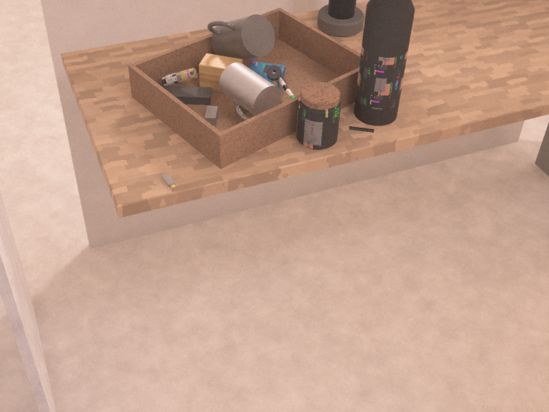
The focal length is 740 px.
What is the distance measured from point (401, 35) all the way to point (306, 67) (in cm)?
32.1

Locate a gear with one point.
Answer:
(272, 70)

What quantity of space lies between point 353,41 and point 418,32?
167 mm

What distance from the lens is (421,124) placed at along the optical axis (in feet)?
4.837

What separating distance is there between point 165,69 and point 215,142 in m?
0.290

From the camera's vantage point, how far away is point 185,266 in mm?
2184

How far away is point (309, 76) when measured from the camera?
158.9 cm

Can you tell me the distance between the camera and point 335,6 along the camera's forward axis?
5.578 ft

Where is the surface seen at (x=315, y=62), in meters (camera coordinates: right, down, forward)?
(0.090, -0.317, 1.631)

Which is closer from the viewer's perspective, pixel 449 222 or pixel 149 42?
pixel 149 42

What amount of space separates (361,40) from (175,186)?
659mm

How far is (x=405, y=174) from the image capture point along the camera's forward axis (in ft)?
8.314

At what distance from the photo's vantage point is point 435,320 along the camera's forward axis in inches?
81.11

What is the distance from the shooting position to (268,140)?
1.401 metres

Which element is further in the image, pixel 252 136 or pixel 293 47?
pixel 293 47

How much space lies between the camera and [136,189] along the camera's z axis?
4.276ft

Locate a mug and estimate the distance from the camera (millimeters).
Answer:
[243,37], 1474 millimeters

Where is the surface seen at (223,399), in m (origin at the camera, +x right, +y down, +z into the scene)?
(-0.128, 0.487, 1.851)

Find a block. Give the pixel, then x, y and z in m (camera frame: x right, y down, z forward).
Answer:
(211,115), at (-0.123, -0.178, 1.444)

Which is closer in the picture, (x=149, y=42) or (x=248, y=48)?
(x=248, y=48)
